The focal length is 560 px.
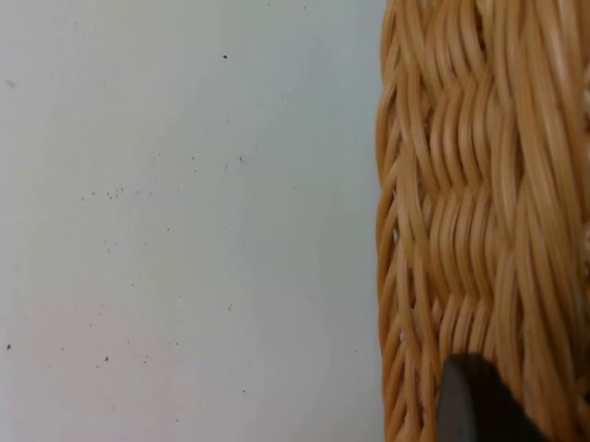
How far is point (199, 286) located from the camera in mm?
239

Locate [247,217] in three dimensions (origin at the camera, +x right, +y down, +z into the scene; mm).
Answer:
(-23, -6, 253)

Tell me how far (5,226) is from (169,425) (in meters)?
0.099

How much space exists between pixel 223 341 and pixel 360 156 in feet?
0.372

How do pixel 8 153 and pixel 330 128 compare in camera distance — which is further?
pixel 330 128

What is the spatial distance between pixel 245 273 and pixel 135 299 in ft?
0.164

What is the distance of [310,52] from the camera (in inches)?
10.58

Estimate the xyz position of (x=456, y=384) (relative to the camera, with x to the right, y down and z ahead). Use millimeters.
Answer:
(29, 28, 105)

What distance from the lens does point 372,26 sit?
28.5cm

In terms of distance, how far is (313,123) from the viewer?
0.269 meters

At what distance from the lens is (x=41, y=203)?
20.5cm

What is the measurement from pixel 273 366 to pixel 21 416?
0.337 ft

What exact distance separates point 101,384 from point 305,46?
173mm

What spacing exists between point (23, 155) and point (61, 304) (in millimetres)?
55

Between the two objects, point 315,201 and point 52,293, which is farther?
point 315,201

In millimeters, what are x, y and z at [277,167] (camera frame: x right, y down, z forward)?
(-9, -30, 260)

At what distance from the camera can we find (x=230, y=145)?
0.249 meters

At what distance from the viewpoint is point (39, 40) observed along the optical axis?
20.7 cm

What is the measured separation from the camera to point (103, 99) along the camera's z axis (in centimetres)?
22.0

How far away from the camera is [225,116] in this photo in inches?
9.79

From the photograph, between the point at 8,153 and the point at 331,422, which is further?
the point at 331,422
